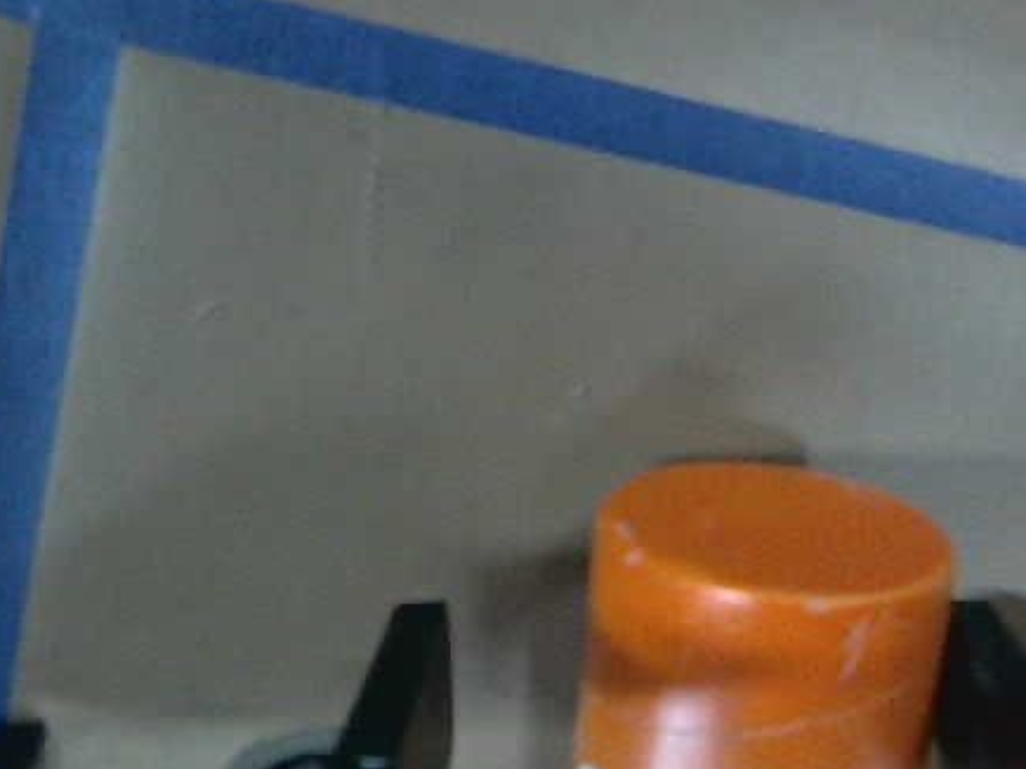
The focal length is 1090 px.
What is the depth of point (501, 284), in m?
0.15
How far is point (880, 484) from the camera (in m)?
0.17
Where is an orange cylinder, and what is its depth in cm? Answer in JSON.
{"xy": [770, 600], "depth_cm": 12.3}
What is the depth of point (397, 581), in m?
0.16
